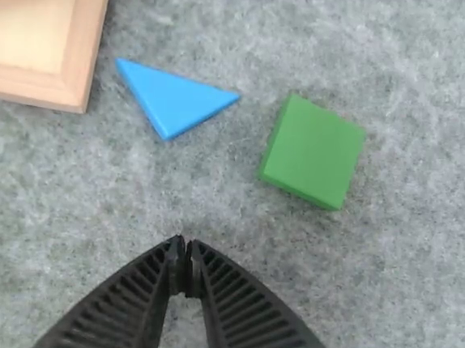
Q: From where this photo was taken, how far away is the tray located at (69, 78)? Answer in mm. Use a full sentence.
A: The range from the camera to the tray located at (69, 78) is 129 mm.
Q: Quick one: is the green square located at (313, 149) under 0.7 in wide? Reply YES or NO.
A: NO
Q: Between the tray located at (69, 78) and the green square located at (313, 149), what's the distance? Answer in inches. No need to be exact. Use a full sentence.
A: Between the tray located at (69, 78) and the green square located at (313, 149), the distance is 4 in.
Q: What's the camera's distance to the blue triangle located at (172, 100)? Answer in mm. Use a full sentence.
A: Measured from the camera, the blue triangle located at (172, 100) is 136 mm away.
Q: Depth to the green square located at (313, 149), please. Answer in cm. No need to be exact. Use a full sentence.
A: Relative to the camera, the green square located at (313, 149) sits at a depth of 14 cm.
